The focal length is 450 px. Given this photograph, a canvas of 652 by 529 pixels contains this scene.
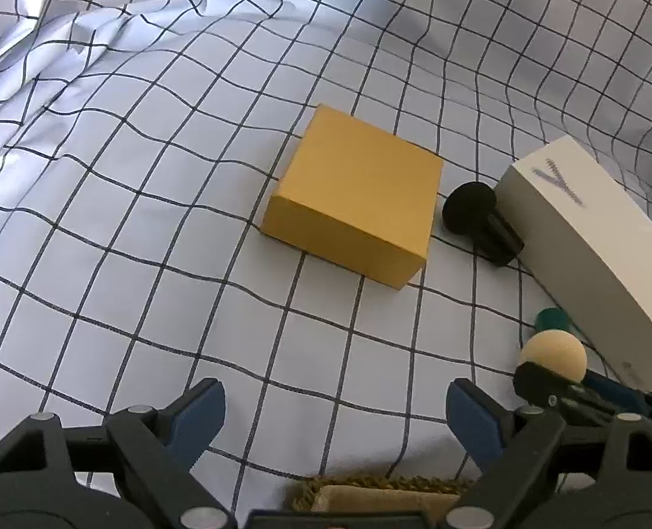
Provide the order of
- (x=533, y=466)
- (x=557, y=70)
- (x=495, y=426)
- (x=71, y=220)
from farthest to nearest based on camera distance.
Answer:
(x=557, y=70) > (x=71, y=220) > (x=495, y=426) > (x=533, y=466)

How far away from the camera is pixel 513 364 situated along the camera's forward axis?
0.241 meters

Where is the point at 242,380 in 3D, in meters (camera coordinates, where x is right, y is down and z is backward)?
(-0.039, 0.053, -0.200)

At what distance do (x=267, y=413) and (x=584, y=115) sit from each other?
1.469 ft

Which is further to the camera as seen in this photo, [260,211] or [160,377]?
[260,211]

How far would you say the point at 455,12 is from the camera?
0.382 meters

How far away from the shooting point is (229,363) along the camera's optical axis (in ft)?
0.663

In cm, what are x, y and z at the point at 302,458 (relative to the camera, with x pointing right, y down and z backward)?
(-1.1, 8.5, -18.6)

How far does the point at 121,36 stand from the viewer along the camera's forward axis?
303mm

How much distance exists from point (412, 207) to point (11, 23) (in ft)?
0.928

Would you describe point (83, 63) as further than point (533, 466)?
Yes

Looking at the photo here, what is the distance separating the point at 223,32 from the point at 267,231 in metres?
0.203

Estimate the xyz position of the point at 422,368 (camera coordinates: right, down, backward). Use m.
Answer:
(0.050, 0.054, -0.226)

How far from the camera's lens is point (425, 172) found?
26.0 cm

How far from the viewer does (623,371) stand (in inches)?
9.70

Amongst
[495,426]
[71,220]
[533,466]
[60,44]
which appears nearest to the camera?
[533,466]

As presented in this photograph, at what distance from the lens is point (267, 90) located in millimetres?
318

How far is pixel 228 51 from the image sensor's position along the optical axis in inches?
12.75

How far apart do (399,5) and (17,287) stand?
0.383m

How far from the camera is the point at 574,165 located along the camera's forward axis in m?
0.280

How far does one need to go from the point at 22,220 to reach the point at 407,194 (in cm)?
21.8

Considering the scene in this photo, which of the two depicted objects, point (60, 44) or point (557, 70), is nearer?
point (60, 44)

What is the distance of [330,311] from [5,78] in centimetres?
25.7
